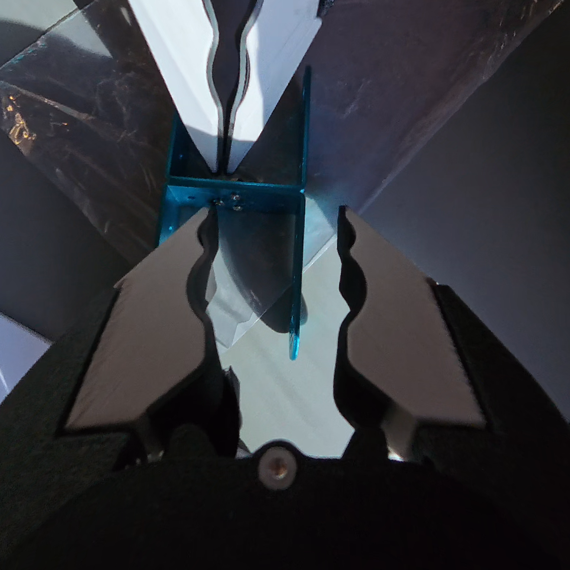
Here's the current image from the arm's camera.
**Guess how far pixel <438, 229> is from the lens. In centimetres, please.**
It's about 16.2 centimetres away.

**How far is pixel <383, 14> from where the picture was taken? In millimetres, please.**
Approximately 172 millimetres.

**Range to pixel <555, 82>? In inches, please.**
It's roughly 6.8 inches from the lens.

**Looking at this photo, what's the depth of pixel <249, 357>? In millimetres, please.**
153 millimetres, roughly.

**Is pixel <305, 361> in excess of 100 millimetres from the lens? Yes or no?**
Yes

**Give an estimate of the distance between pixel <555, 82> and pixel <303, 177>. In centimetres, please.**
15.5 centimetres

